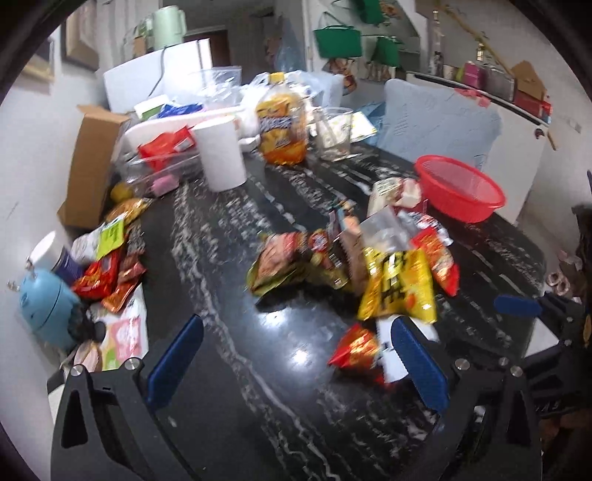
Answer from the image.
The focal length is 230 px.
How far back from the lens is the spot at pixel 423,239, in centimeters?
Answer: About 22.6 cm.
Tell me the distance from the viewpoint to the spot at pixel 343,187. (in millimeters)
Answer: About 383 mm.
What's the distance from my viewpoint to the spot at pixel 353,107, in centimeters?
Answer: About 191.1 cm.
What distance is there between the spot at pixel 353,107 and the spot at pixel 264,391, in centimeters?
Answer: About 241.9 cm.
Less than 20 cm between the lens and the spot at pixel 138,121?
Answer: No.
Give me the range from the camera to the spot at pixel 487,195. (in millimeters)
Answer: About 304 mm.
